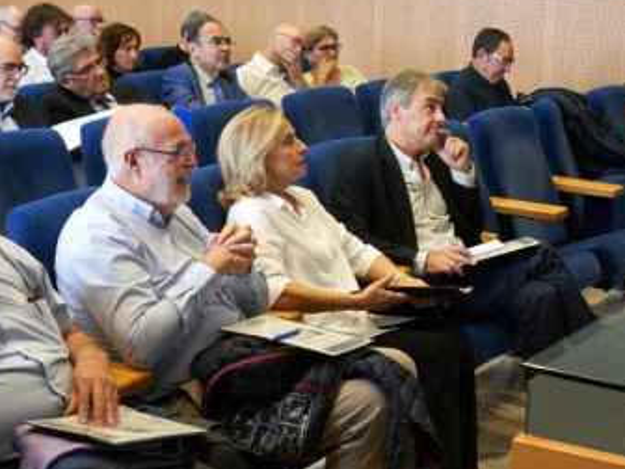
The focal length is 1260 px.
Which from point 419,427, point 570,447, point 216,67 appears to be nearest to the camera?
point 570,447

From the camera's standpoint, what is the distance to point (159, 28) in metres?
10.2

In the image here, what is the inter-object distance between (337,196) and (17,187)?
0.91 metres

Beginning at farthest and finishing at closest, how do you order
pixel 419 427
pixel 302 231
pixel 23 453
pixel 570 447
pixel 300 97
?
pixel 300 97
pixel 302 231
pixel 419 427
pixel 23 453
pixel 570 447

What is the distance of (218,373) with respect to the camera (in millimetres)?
2864

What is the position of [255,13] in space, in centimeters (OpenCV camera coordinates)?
(-41, -165, 957)

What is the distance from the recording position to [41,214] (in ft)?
10.3

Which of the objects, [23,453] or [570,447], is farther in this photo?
[23,453]

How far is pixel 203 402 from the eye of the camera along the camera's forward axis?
2896 millimetres

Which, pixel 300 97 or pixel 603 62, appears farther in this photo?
pixel 603 62

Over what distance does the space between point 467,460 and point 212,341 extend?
0.87 m

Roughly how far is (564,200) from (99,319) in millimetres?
2570

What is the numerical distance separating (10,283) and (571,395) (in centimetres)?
123

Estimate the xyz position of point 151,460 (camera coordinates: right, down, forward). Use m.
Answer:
(-0.29, 0.41, 2.42)

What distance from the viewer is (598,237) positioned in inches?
191

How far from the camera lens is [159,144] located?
2960 millimetres

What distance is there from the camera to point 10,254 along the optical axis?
108 inches

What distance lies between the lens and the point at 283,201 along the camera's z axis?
343 centimetres

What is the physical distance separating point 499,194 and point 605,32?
11.6 feet

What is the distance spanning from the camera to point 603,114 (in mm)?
5887

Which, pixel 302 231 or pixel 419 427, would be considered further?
pixel 302 231

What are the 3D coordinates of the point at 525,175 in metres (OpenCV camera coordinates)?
(0.81, -0.22, 4.75)

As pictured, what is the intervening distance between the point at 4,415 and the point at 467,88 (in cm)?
430
